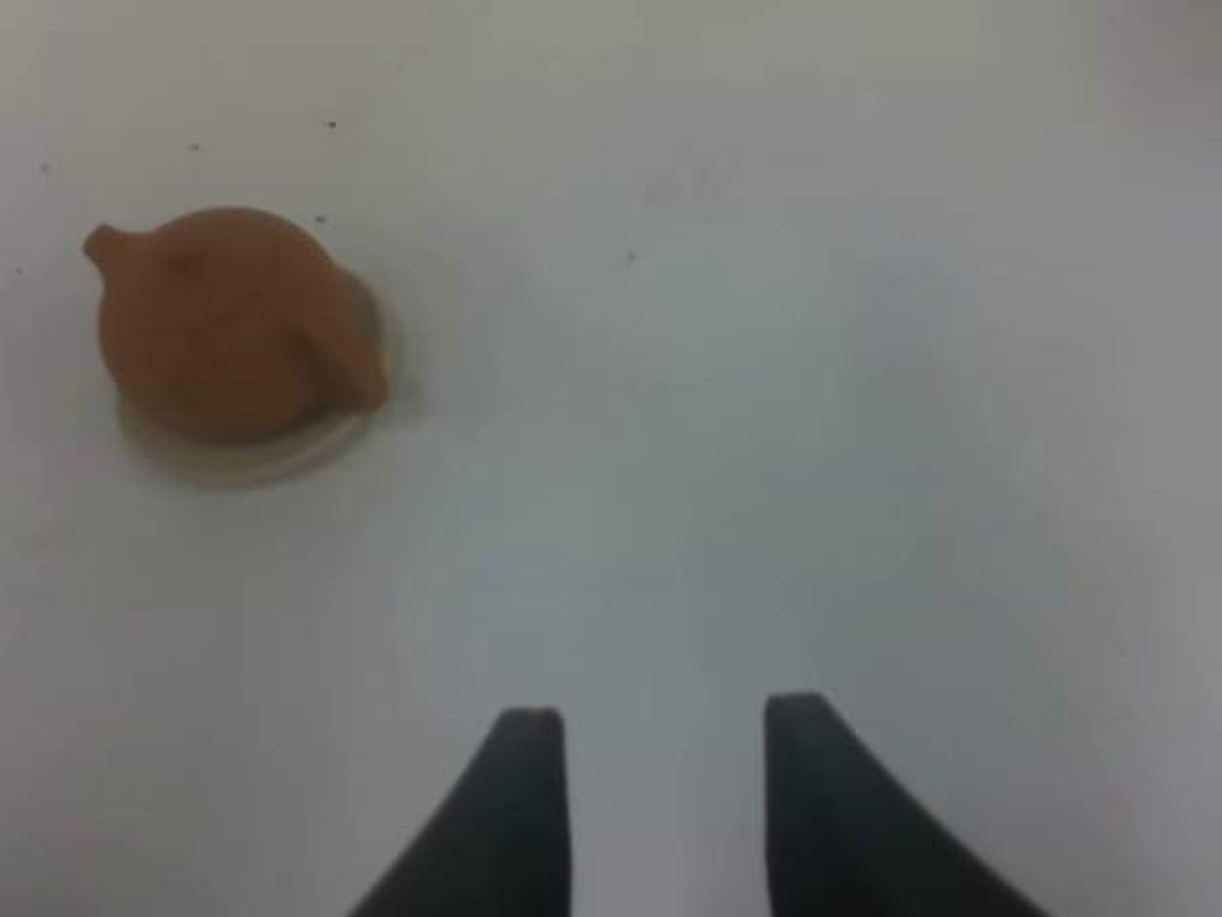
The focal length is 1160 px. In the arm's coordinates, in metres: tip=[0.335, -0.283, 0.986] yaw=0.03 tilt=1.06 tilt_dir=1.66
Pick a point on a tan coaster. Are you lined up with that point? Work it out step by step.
Tan coaster: pixel (251, 463)
Going straight down, the gripper lands: below the image
Error right in the image ≈ -0.150 m
Error up in the image ≈ 0.214 m
Image right, in the arm's axes = (cos(yaw), sin(yaw)) = (cos(0.03), sin(0.03)) = (1.000, 0.030)
Image up, in the arm's axes = (-sin(yaw), cos(yaw)) = (-0.030, 1.000)
Move = error right * image right + error up * image up = -0.150 * (1.000, 0.030) + 0.214 * (-0.030, 1.000) = (-0.156, 0.209) m
Target = tip + move = (0.335, -0.283) + (-0.156, 0.209) = (0.179, -0.074) m
Length of the move = sqrt((-0.156)^2 + 0.209^2) = 0.261 m
Lined up (within 0.02 m)? 0.261 >= 0.02, so no
